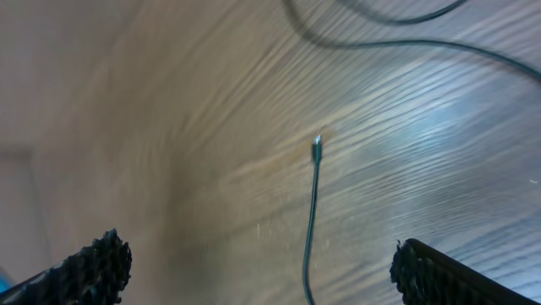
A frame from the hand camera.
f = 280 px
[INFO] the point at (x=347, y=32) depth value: 30.4 centimeters
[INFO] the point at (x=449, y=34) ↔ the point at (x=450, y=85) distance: 4.8 centimeters
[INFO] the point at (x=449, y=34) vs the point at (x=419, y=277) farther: the point at (x=449, y=34)
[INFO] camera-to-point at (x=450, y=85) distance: 25.3 centimeters
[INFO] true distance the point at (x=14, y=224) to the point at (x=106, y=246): 93.9 centimeters
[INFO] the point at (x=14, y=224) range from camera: 74.3 centimeters
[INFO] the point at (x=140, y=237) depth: 52.1 centimeters
